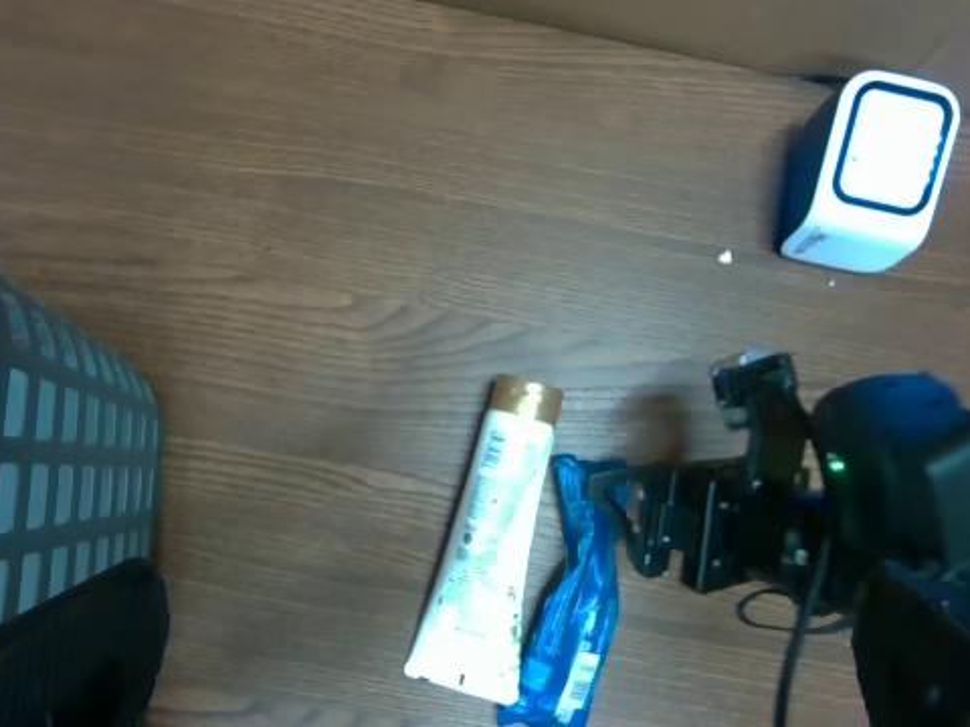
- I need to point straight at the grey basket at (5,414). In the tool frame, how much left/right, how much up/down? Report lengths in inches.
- 7.2in left / 2.0in down.
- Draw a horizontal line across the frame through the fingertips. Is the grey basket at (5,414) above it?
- Yes.
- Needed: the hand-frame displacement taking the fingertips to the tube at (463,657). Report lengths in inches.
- 0.9in left / 11.5in down / 9.2in forward.
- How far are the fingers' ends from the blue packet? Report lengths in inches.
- 14.5in.
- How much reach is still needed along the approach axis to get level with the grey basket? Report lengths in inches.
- 5.4in.
